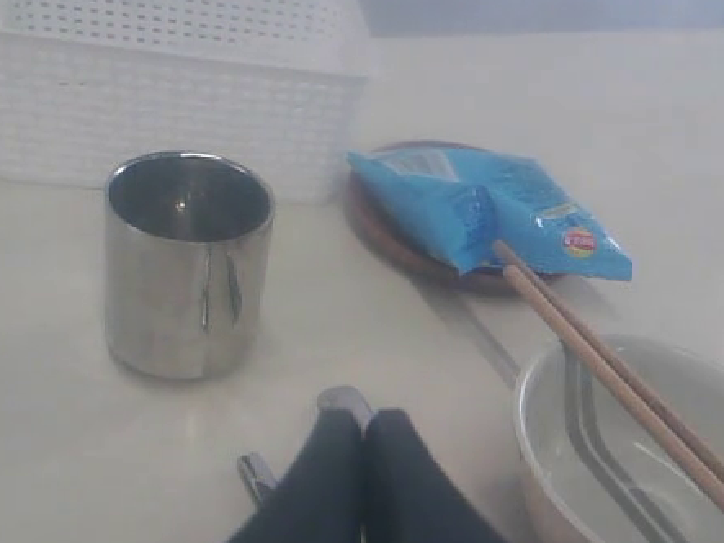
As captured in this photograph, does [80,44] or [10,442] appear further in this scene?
[80,44]

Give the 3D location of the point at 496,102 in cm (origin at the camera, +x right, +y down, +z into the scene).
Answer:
(11.5, -14.5, 69.0)

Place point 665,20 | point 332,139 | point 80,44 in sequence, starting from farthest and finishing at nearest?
point 665,20, point 332,139, point 80,44

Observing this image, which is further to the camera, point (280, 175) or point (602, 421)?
point (280, 175)

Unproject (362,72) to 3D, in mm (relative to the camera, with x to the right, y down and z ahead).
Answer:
(0, -111, 449)

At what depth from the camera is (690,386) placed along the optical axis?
352 millimetres

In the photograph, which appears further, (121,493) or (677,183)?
(677,183)

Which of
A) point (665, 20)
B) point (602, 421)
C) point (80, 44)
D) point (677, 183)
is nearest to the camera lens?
point (602, 421)

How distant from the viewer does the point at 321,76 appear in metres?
0.438

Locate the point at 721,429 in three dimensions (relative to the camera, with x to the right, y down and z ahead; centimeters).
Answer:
(15.4, 6.8, 34.6)

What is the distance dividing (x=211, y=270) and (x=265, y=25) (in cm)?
31.6

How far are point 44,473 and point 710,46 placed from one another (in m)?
0.893

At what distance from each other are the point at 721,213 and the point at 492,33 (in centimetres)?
34.8

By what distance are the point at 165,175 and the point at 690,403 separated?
0.249m

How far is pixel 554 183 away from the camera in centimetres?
48.2

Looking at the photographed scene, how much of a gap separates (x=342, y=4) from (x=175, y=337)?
33.1 cm

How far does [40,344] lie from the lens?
36.4 cm

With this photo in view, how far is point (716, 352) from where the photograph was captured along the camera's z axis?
0.457 meters

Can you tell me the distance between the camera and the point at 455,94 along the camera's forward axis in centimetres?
69.0

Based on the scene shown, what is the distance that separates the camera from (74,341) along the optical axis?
37.0 cm

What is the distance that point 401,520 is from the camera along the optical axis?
82mm

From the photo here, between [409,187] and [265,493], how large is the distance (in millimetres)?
192

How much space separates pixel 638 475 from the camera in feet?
1.170
